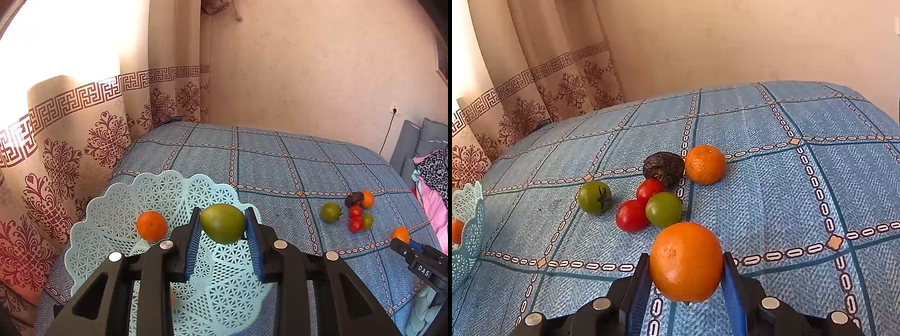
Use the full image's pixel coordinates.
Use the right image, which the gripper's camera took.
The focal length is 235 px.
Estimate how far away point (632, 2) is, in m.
0.74
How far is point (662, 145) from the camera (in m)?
0.29
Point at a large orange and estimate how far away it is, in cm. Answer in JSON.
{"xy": [686, 260], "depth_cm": 10.1}
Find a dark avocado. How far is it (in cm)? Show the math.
Pixel: (664, 168)
Edge pixels: (647, 156), (681, 179)
Size in the image = sqrt((681 - 647)^2 + (179 - 156)^2) = 41 px
Real size ≈ 3.8 cm
Distance from the camera = focal length * real size / size in the image = 235 * 3.8 / 41 = 21.8 cm
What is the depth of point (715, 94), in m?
0.41
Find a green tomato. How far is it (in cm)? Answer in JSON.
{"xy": [594, 196], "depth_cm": 20.9}
